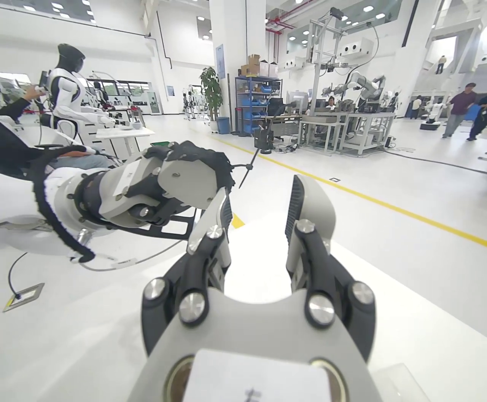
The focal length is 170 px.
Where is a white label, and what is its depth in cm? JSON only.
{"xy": [258, 376], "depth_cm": 4.3}
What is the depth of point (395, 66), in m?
4.753
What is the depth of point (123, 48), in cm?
487.8
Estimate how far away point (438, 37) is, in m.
4.407
